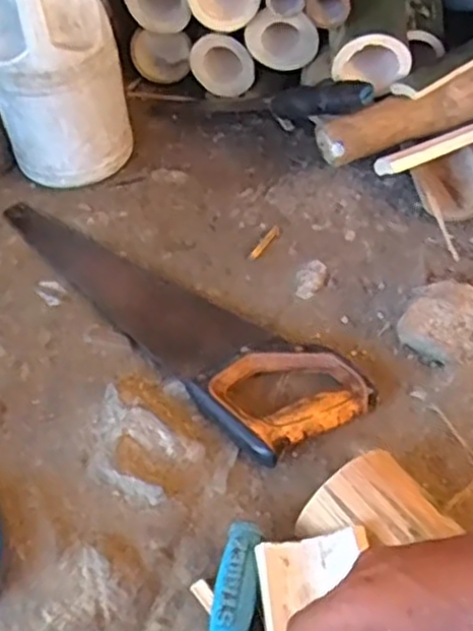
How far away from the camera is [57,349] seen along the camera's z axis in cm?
79.3

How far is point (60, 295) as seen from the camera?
2.757ft

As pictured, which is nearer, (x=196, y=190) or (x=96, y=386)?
(x=96, y=386)

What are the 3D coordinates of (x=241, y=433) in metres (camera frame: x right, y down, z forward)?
(0.004, 0.106, 0.667)

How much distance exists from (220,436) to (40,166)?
17.84 inches

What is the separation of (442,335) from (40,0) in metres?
0.552

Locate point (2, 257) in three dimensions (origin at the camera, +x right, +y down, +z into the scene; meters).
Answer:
(-0.279, -0.070, 0.888)

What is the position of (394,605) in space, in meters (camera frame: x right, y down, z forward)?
(0.068, 0.124, 0.317)

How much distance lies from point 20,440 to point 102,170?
38.4 cm

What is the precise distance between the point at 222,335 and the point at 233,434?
123 mm

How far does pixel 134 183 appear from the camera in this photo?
965 mm

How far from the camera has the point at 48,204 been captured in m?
0.949

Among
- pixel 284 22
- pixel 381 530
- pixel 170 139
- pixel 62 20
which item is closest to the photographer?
pixel 381 530

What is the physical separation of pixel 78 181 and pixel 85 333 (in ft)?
0.799

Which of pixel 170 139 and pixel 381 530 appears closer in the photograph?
pixel 381 530

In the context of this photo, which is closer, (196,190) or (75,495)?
(75,495)

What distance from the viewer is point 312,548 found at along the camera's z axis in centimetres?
57.1

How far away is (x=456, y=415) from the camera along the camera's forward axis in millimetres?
664

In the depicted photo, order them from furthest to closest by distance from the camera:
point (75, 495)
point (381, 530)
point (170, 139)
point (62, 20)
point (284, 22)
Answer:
point (170, 139), point (284, 22), point (62, 20), point (75, 495), point (381, 530)

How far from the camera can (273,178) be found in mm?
947

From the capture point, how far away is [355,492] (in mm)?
588

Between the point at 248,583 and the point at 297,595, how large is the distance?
0.039 metres

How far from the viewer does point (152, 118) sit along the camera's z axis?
40.62 inches
